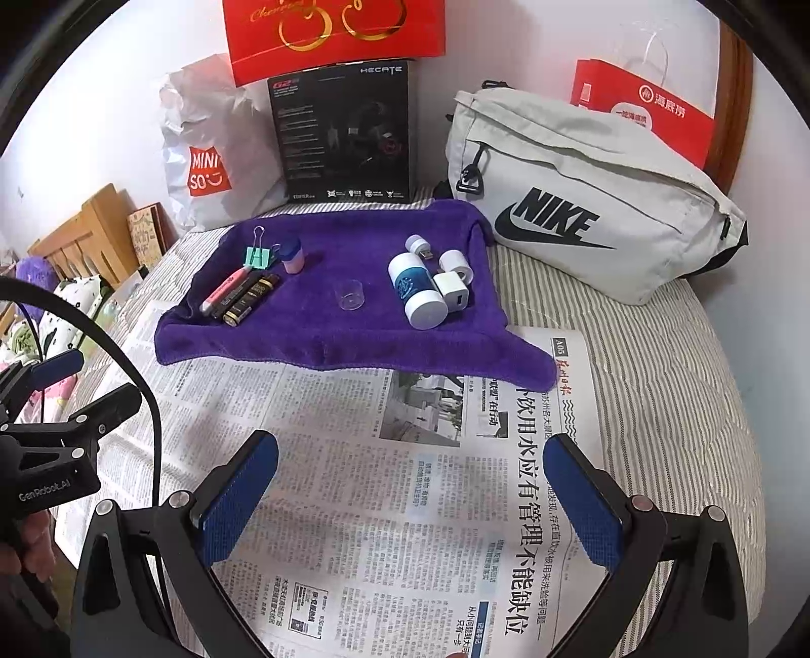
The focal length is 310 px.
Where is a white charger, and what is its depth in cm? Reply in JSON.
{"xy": [451, 286], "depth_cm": 28.0}
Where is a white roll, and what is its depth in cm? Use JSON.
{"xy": [451, 261], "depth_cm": 30.5}
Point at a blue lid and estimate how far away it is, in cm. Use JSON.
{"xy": [288, 247], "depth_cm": 32.0}
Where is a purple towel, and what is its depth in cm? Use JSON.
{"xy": [319, 336], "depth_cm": 23.9}
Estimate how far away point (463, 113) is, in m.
0.300
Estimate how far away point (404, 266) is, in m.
0.289
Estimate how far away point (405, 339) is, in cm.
23.6
